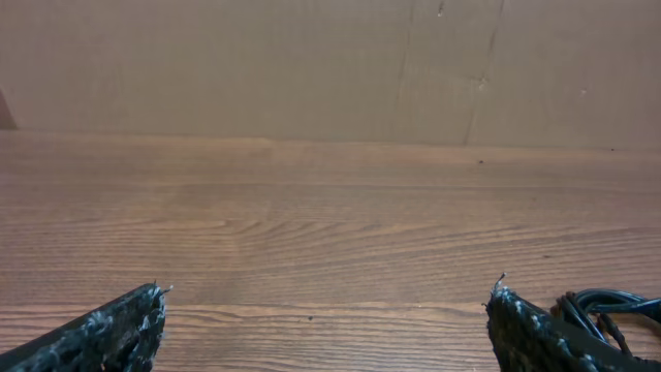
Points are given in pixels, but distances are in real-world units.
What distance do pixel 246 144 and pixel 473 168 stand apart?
0.39 m

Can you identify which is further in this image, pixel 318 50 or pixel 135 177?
pixel 318 50

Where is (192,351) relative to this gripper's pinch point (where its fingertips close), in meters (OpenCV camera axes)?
(-0.106, 0.093, 0.160)

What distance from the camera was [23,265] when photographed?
0.32 meters

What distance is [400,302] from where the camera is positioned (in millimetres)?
308

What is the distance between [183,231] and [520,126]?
0.61m

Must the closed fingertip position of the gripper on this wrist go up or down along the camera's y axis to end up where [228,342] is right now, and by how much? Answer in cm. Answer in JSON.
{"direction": "down", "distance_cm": 8.9}

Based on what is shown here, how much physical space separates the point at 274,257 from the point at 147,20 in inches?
17.10

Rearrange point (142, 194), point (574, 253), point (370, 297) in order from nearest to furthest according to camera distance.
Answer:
point (370, 297), point (574, 253), point (142, 194)

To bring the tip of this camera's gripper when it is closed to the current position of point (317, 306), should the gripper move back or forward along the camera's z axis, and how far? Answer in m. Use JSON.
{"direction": "forward", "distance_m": 0.203}

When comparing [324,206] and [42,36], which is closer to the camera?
[324,206]

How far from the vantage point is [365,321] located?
0.942 ft

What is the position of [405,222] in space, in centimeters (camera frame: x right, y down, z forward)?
(9.1, 4.4, 41.3)

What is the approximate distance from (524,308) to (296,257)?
28.4cm

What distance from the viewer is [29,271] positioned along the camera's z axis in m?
0.31

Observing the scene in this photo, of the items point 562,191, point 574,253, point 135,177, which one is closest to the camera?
point 574,253

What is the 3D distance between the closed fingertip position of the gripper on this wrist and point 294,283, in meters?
0.23

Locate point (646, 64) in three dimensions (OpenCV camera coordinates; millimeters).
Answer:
(557, -216, 589)

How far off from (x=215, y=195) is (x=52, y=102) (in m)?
0.38

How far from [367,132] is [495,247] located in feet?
1.05

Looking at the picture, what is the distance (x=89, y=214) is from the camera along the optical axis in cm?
39.2

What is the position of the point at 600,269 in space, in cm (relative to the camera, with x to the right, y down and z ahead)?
(29.2, 9.0, 36.1)

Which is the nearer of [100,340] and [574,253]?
[100,340]

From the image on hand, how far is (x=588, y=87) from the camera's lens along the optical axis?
0.60 m

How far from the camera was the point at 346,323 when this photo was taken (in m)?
0.28

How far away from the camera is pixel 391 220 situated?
0.41m

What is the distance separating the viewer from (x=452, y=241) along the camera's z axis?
0.39 m
